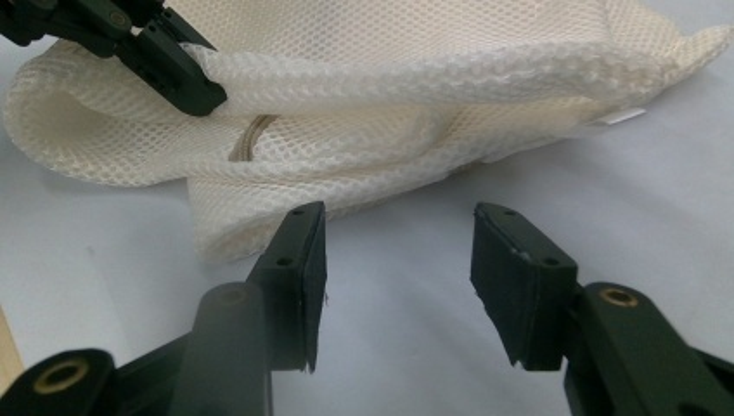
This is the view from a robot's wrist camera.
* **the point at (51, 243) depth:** 175mm
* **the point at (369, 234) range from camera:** 165mm
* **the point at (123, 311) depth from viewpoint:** 155mm
